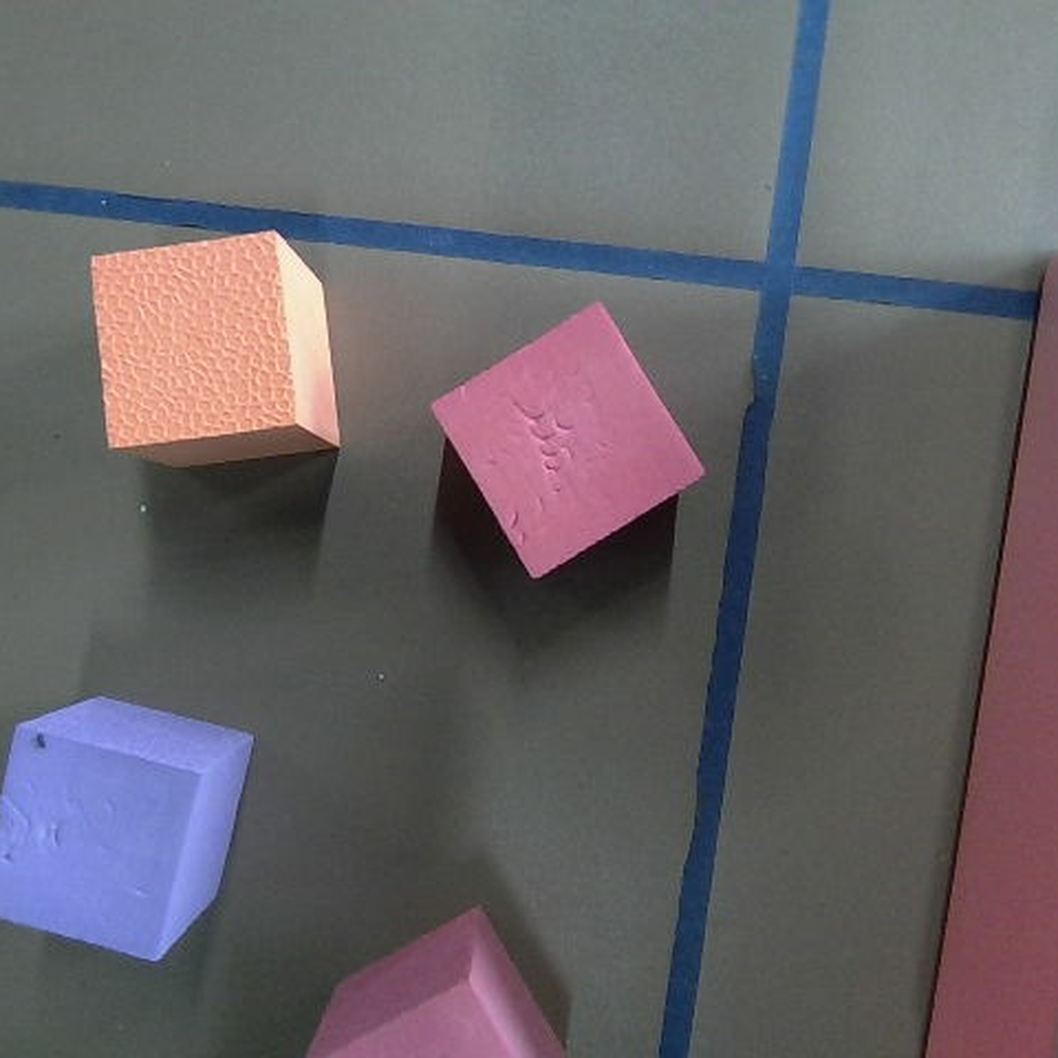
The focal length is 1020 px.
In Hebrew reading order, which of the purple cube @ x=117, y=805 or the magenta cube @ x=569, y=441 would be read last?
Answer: The purple cube.
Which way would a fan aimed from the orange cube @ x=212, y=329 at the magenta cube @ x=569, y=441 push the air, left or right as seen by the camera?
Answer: Right.
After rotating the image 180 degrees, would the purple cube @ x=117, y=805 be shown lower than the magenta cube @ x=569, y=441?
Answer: No.
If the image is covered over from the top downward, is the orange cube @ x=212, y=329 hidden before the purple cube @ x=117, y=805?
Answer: Yes.
